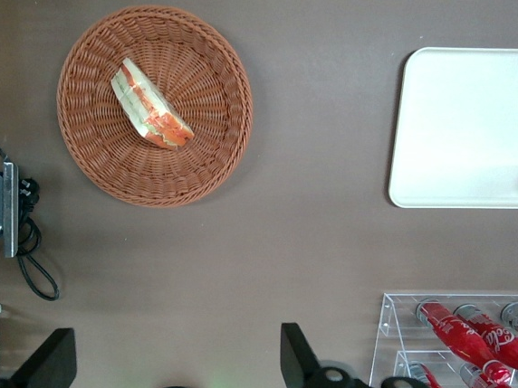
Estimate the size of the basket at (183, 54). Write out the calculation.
Physical span ≈ 29.0 cm
Opposite edges: (83, 35), (226, 177)
Span in the image = √((226 - 83)² + (177 - 35)²) = 202 px
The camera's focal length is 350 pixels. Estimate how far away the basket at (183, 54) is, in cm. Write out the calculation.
Depth = focal length · physical span / span in the image = 350 · 29.0 / 202 = 50.2 cm
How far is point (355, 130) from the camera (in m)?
0.593
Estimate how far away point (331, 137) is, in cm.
59.5
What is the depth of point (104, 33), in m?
0.503
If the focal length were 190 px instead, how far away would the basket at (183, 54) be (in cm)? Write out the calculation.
Depth = focal length · physical span / span in the image = 190 · 29.0 / 202 = 27.3 cm
